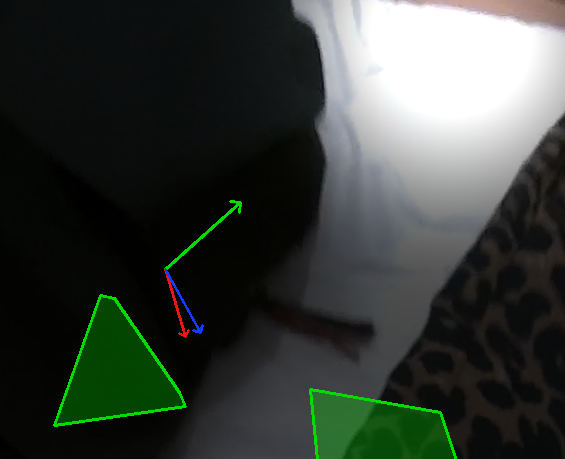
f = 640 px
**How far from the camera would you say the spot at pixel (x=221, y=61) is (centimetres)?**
17.6 centimetres

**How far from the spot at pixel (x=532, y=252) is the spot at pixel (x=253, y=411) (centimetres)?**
13.1 centimetres

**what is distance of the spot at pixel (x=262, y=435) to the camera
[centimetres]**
21.0 centimetres

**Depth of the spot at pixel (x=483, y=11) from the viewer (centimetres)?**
48.2 centimetres

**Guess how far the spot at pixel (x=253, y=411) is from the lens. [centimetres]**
21.6 centimetres

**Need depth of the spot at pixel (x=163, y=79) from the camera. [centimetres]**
16.6 centimetres

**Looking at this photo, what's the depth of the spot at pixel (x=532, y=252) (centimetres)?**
24.7 centimetres

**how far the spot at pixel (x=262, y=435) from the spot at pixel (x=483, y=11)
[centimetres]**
41.1 centimetres

